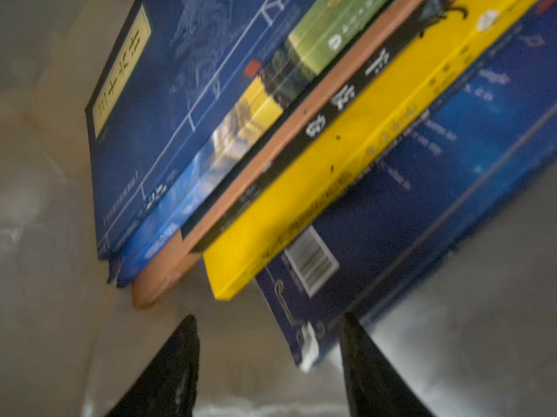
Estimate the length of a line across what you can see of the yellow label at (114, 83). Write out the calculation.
True size ≈ 8.2 cm
Edges: (94, 126), (147, 17)
Size in the image = √((147 - 94)² + (126 - 17)²) = 121 px
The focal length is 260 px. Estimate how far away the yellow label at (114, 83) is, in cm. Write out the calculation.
Distance = focal length × true size / size in the image = 260 × 8.2 / 121 = 17.6 cm
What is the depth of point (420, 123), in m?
0.101
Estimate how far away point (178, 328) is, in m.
0.083
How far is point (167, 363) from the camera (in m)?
0.069
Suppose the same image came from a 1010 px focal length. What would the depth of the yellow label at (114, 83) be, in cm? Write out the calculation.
Distance = focal length × true size / size in the image = 1010 × 8.2 / 121 = 68.4 cm
